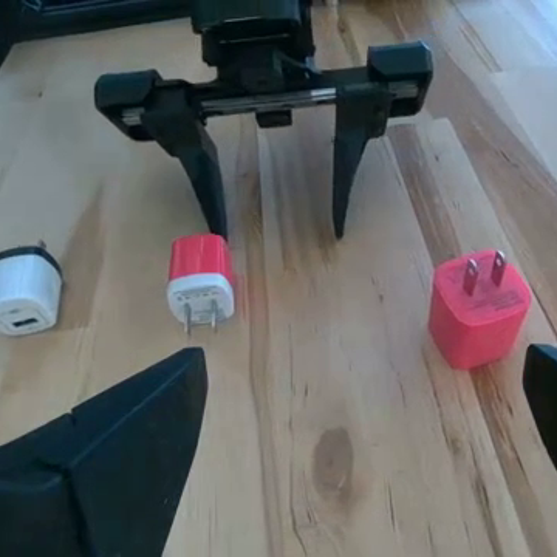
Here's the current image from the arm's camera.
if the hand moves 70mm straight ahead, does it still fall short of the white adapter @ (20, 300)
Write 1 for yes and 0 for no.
1
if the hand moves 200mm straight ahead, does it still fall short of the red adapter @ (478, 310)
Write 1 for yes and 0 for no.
0
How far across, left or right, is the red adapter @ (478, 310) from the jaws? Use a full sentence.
Centering the tool tip on the red adapter @ (478, 310) calls for a sideways translation of 4.9cm right.
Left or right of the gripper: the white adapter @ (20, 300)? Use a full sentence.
The lateral correction needed for the white adapter @ (20, 300) is to the left.
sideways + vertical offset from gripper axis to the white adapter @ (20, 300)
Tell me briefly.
It's 15.9cm left and 3.9cm down.
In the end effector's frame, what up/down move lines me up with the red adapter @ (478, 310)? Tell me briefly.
It's 2.7cm down.
